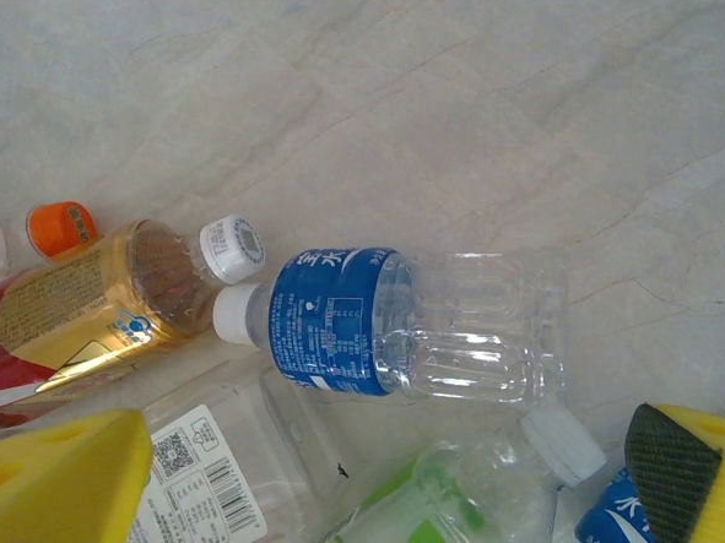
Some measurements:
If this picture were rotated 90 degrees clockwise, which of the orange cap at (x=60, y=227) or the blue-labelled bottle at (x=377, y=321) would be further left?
the blue-labelled bottle
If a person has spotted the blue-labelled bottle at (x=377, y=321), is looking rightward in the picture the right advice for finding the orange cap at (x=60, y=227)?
no
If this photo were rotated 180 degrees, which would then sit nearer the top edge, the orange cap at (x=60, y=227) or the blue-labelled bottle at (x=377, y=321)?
the blue-labelled bottle
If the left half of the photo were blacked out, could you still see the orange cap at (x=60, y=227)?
no
